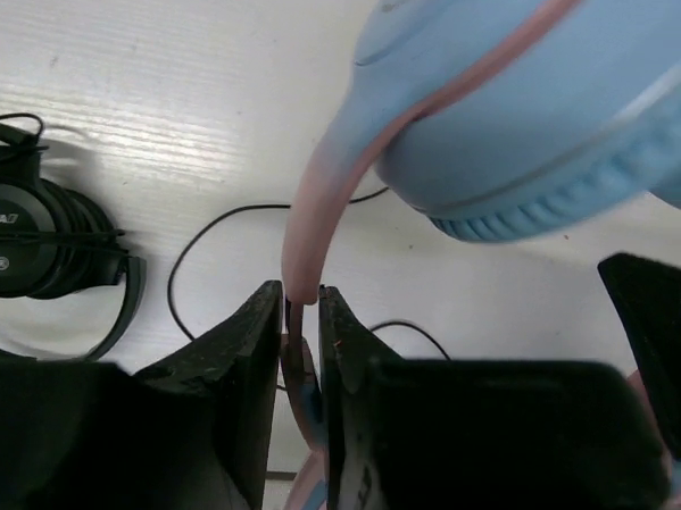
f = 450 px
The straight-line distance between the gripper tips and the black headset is 0.17 meters.
